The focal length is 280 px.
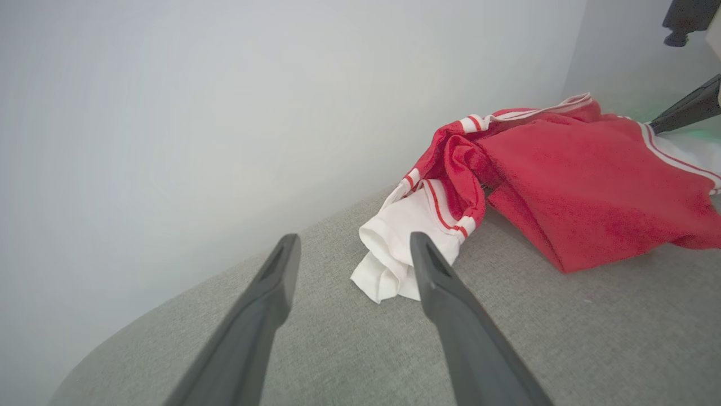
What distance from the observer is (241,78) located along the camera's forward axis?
316mm

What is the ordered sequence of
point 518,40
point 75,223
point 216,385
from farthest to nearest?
point 518,40, point 75,223, point 216,385

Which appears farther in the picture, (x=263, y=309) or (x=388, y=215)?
(x=388, y=215)

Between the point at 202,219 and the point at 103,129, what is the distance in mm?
153

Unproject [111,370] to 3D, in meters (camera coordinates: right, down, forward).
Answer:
(-0.226, 0.160, 0.238)

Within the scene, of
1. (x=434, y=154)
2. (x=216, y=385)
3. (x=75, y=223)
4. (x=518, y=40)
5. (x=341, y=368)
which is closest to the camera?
(x=216, y=385)

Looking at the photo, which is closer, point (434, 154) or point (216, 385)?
point (216, 385)

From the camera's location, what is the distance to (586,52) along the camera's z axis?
1.814ft

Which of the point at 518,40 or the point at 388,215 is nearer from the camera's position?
the point at 388,215

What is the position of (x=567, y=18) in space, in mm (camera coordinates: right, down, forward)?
(383, -325, 485)

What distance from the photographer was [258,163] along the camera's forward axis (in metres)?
0.376

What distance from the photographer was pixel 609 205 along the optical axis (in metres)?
0.170

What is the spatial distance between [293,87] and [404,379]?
32.6cm

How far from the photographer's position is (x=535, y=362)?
0.162 meters

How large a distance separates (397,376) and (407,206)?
0.405 feet

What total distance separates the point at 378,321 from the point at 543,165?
0.170m

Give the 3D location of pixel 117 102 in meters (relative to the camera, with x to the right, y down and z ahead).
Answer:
(-0.251, -0.096, 0.276)

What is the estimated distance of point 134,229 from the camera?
1.135 ft

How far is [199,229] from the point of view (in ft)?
1.264

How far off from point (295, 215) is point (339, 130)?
0.151m

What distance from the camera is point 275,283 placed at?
7.4 cm

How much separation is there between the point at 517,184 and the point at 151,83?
1.186 ft

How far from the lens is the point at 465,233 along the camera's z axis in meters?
0.214
